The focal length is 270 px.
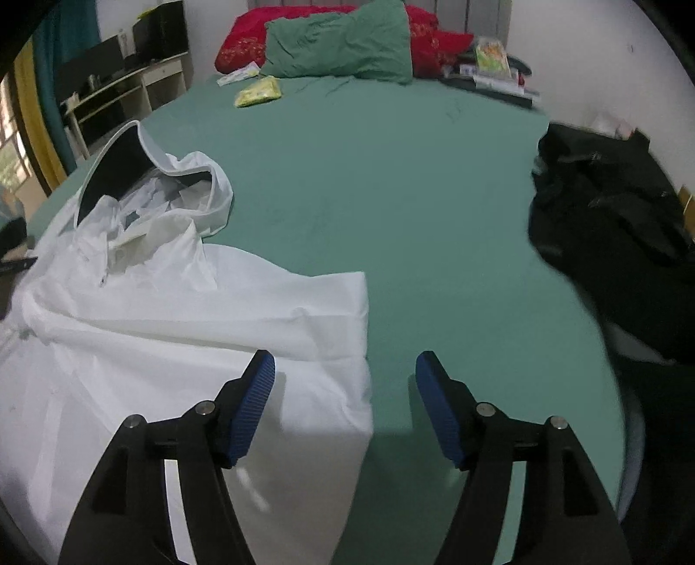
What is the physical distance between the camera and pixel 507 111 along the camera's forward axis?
0.523m

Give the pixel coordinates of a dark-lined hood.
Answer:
(117, 174)

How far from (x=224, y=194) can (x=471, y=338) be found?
239 mm

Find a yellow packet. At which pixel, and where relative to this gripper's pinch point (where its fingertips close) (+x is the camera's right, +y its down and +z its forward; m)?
(259, 91), offset (-0.195, -0.478, 0.334)

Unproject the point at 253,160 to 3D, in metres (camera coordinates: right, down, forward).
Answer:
(-0.117, -0.162, 0.300)

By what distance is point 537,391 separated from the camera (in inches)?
5.22

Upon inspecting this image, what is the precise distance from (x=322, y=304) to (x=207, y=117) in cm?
56.4

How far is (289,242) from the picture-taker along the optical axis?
21.0cm

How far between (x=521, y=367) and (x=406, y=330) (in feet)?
0.278

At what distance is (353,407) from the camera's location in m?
0.134

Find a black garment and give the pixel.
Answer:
(617, 244)

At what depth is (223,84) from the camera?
754mm

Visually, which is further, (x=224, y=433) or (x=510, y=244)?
(x=510, y=244)

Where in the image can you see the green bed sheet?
(413, 196)

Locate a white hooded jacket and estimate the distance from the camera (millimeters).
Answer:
[183, 330], 154 millimeters

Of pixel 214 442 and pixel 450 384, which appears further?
pixel 450 384

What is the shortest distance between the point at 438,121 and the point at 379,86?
0.297 meters

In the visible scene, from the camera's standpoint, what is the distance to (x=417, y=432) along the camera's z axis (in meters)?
0.127

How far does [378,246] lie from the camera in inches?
8.11

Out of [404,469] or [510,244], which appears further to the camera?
[510,244]

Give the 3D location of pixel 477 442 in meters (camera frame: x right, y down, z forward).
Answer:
(0.039, 0.045, 0.062)

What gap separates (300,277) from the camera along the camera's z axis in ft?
0.593
